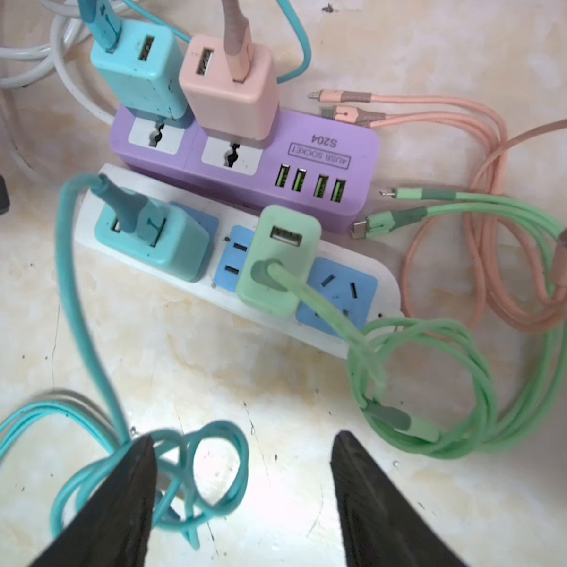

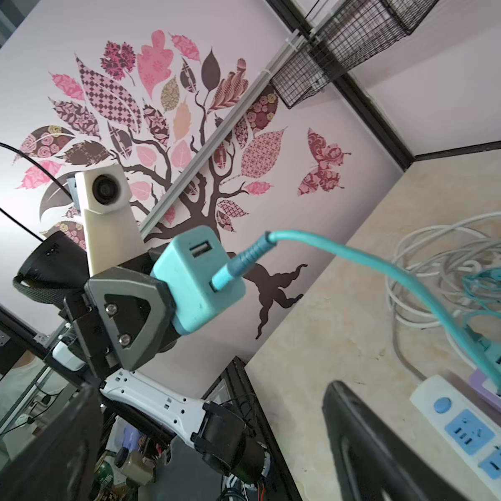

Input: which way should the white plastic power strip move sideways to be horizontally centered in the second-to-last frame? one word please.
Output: Left.
